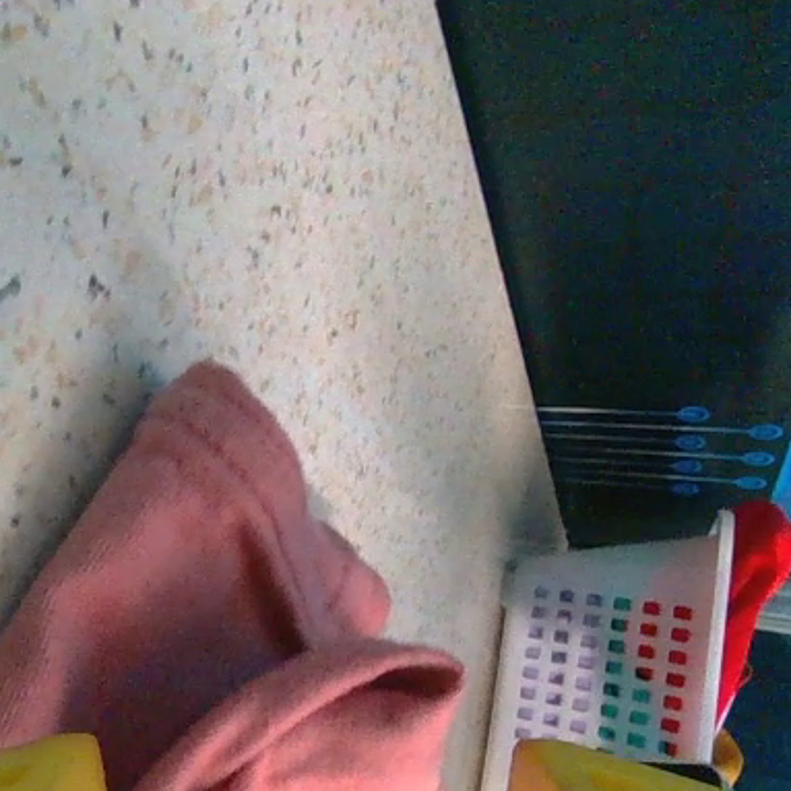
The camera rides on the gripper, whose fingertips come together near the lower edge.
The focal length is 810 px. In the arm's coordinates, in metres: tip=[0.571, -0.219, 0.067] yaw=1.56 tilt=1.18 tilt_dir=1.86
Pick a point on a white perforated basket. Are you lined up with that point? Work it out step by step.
White perforated basket: at (612, 643)
Spot straight below the gripper: (27, 714)
Offset right in the image ~ 0.324 m
Offset up in the image ~ -0.099 m, after correcting for the viewing angle (in raw pixels, the point is above the landing spot)
Image right, in the arm's axes = (cos(yaw), sin(yaw)) = (cos(1.56), sin(1.56)) = (0.011, 1.000)
Image up, in the arm's axes = (-sin(yaw), cos(yaw)) = (-1.000, 0.011)
Move = offset right * image right + offset up * image up = 0.324 * (0.011, 1.000) + (-0.099) * (-1.000, 0.011) = (0.103, 0.323) m
Target = tip + move = (0.571, -0.219) + (0.103, 0.323) = (0.674, 0.104) m
Distance to move = sqrt(0.103**2 + 0.323**2) = 0.339 m
Lined up (within 0.02 m)? 0.339 >= 0.02, so no
